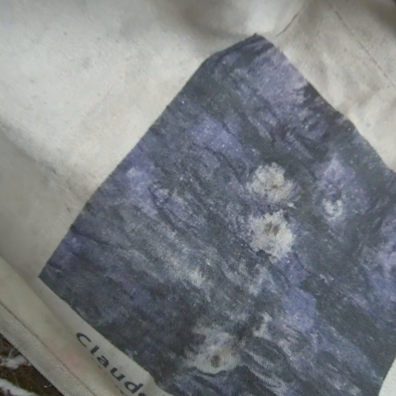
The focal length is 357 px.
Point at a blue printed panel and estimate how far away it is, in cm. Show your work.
Location: (251, 249)
Edges: (134, 147), (392, 362)
Apparent span = sqrt((392 - 134)^2 + (362 - 147)^2) = 336 px
Physical span: about 15.0 cm
Distance = focal length * physical span / apparent span = 357 * 15.0 / 336 = 15.9 cm
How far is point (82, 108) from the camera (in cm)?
14.9
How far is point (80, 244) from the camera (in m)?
0.165
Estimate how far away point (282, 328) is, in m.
0.166
